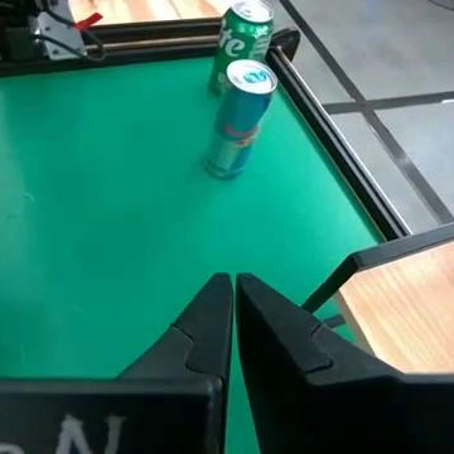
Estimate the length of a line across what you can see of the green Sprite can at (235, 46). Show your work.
Actual size ≈ 6.1 cm
Edge pixels: (218, 43), (265, 53)
Apparent size = sqrt((265 - 218)^2 + (53 - 43)^2) = 48 px
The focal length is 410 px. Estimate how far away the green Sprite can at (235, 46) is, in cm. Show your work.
Distance = focal length * actual size / apparent size = 410 * 6.1 / 48 = 52.1 cm
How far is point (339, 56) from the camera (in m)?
2.176
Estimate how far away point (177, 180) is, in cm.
49.5
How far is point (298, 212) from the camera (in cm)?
49.9
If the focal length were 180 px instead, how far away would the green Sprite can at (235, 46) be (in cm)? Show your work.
Distance = focal length * actual size / apparent size = 180 * 6.1 / 48 = 22.9 cm
